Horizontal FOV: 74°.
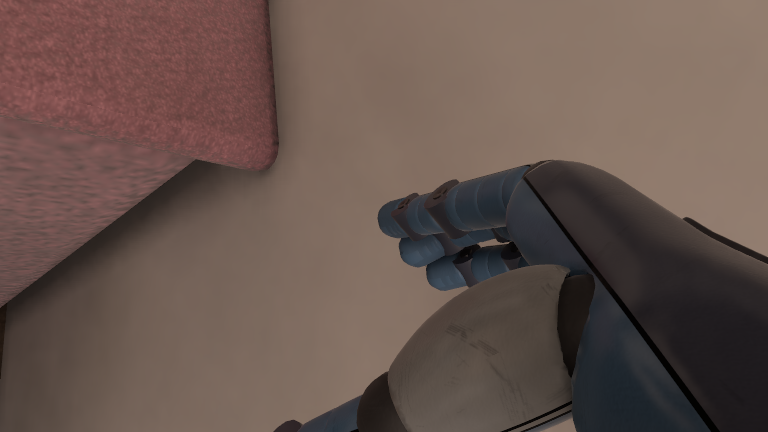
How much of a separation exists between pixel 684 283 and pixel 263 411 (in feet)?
1.242

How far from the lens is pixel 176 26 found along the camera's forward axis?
381 mm

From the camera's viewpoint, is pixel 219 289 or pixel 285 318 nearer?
pixel 285 318

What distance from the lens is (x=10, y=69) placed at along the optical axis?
29.0cm

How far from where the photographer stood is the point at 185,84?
37.1cm

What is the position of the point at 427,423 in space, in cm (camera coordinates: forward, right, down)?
(8.4, 0.7, 3.4)

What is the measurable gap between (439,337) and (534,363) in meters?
0.016

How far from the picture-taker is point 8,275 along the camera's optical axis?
2.306 feet

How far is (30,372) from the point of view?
858mm

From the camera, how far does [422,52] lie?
323 millimetres

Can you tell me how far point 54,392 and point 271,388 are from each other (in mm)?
561

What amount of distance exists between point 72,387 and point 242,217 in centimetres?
46.2

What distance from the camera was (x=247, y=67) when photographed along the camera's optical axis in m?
0.420

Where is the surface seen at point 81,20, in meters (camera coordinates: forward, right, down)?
(0.328, -0.196, -0.126)

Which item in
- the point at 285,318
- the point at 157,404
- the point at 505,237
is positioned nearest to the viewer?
the point at 505,237

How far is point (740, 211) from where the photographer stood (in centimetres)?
19.6

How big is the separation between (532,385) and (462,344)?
0.039ft

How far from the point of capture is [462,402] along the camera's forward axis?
80 mm

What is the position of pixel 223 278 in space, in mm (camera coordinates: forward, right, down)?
(458, -145, 56)

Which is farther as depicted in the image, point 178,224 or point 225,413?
point 178,224

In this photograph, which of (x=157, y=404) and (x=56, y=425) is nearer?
(x=157, y=404)

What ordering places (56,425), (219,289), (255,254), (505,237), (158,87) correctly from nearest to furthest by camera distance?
(505,237)
(158,87)
(255,254)
(219,289)
(56,425)

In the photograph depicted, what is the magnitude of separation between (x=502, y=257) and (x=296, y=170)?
263 mm
